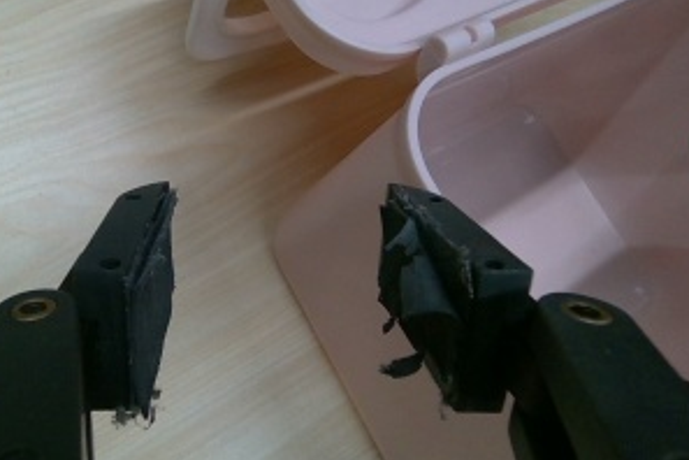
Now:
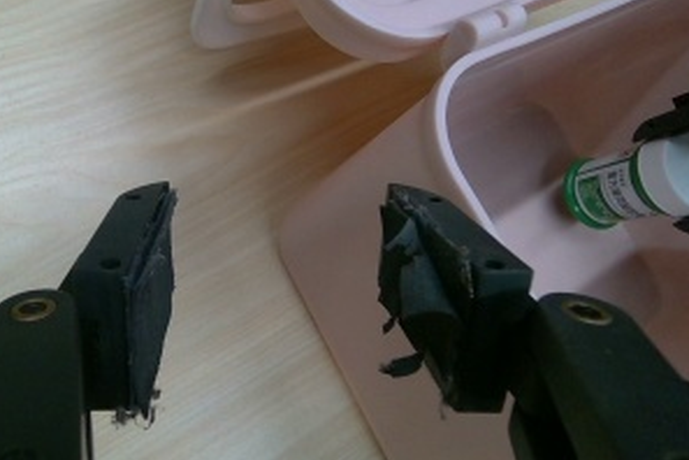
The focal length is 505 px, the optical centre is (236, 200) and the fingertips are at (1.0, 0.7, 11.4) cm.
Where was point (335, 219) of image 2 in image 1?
[324, 223]
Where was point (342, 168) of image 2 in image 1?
[331, 173]
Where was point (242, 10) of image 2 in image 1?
[233, 23]
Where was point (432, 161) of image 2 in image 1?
[405, 169]
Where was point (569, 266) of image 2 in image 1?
[562, 265]
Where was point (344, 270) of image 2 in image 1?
[335, 272]
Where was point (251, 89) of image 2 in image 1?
[245, 99]
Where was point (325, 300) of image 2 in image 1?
[319, 301]
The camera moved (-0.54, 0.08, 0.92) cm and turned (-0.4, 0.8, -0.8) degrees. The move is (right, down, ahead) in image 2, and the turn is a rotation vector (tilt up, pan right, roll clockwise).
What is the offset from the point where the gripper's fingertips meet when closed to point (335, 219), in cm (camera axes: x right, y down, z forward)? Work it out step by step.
Same point in image 1: (324, 223)
Lens distortion: small
Without the rotation = (324, 223) rotated by (0.4, -0.8, 0.8) degrees = (316, 221)
Shift in x = 316 - 335 = -19 px
Pixels from centre = 316 - 236 = 80 px
Depth = (focal length * move right - pixels from centre * move ahead) / shift = (505 * (-0.54) - 80 * 0.92) / (-19) = (-272.7 - 73.6) / (-19) = -346.3 / (-19) = 18.2 cm
Right of the camera = (x - centre x) * depth / focal length = (335 - 236) * 18.2 / 505 = 3.6 cm
Down from the camera = (y - centre y) * depth / focal length = (219 - 200) * 18.2 / 505 = 0.7 cm
From the fingertips = (right, down, depth) - fingertips = (3.6, 0.7, 18.2) - (1.0, 0.7, 11.4) = (2.6, 0.0, 6.8) cm
Between the fingers? no
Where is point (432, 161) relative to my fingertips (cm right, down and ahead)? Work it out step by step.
Same point in image 1: (405, 169)
Lens distortion: small
Without the rotation = (405, 169) rotated by (0.4, -0.8, 0.8) degrees = (398, 168)
Shift in x = 398 - 432 = -34 px
Pixels from centre = 398 - 236 = 162 px
Depth = (focal length * move right - pixels from centre * move ahead) / shift = (505 * (-0.54) - 162 * 0.92) / (-34) = (-272.7 - 149.04) / (-34) = -421.74 / (-34) = 12.4 cm
Right of the camera = (x - centre x) * depth / focal length = (432 - 236) * 12.4 / 505 = 4.8 cm
Down from the camera = (y - centre y) * depth / focal length = (161 - 200) * 12.4 / 505 = -1.0 cm
From the fingertips = (right, down, depth) - fingertips = (4.8, -1.0, 12.4) - (1.0, 0.7, 11.4) = (3.8, -1.7, 1.0) cm
Between the fingers? no
